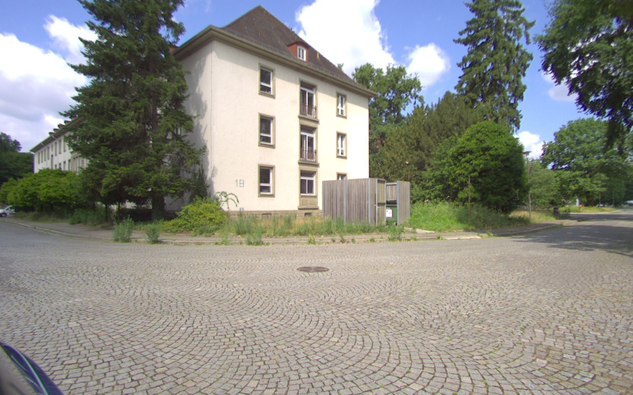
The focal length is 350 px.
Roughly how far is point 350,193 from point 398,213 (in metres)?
3.23

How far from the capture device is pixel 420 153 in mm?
33353

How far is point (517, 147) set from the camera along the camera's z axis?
920 inches

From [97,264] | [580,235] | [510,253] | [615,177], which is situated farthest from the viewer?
[615,177]

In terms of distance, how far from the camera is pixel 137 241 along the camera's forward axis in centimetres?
1556

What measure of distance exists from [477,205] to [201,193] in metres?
16.1

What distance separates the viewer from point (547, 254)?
33.1 ft

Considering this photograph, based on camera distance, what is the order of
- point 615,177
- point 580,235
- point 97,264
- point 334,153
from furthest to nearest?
point 615,177 > point 334,153 > point 580,235 > point 97,264

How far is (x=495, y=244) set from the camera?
13.0 meters

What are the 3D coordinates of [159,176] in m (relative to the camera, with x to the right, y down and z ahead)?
(-8.12, -1.07, 18.12)

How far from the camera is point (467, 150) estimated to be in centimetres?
2395

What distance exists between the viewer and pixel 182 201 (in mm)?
24679

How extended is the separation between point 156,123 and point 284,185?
9.50 meters

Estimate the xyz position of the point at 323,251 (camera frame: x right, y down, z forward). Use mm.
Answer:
(218, 1730, 11469)

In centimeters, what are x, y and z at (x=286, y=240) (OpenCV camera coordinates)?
(-126, 178, 1488)

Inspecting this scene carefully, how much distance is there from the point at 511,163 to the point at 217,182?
61.7 feet

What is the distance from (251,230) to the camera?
16368 millimetres

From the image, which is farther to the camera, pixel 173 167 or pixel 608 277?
pixel 173 167

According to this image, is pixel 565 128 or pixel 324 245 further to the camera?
pixel 565 128

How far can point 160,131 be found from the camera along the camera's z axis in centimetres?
1914

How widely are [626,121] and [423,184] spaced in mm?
20736

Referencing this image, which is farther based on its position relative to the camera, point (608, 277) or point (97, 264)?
point (97, 264)

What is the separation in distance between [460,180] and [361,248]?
15.0 m
